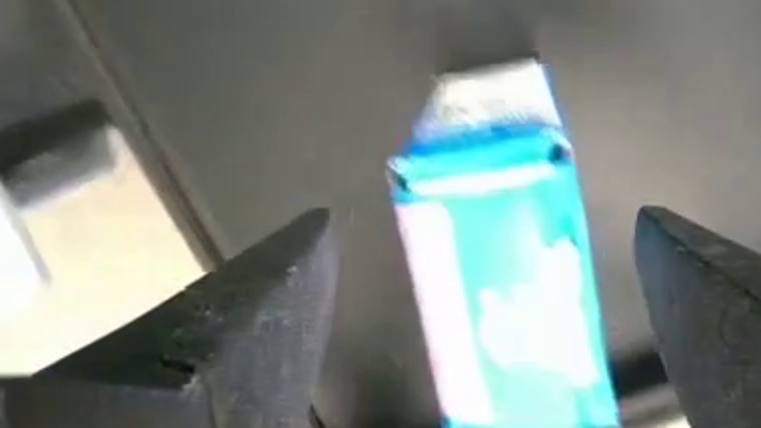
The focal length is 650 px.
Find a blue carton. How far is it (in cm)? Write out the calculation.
Pixel: (486, 193)
Endpoints: (411, 275), (588, 241)
Size in the image = √((588 − 411)² + (275 − 241)²) = 180 px
Actual size ≈ 4.0 cm
Distance = focal length × actual size / size in the image = 650 × 4.0 / 180 = 14.4 cm
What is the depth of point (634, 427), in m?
0.270
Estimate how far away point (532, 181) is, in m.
0.138
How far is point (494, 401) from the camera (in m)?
0.151
